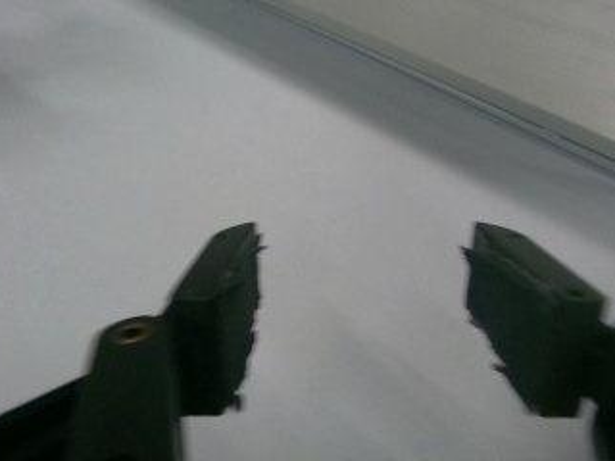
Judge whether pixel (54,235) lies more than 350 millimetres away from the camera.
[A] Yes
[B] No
B
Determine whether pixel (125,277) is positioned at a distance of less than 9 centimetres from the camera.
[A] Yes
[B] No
B
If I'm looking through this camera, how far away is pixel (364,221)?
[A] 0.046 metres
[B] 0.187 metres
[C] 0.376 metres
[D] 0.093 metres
B
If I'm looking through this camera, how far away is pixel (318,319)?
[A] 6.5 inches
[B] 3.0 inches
A
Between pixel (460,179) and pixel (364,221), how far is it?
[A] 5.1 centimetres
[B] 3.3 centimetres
A
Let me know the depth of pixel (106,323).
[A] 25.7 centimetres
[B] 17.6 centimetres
B
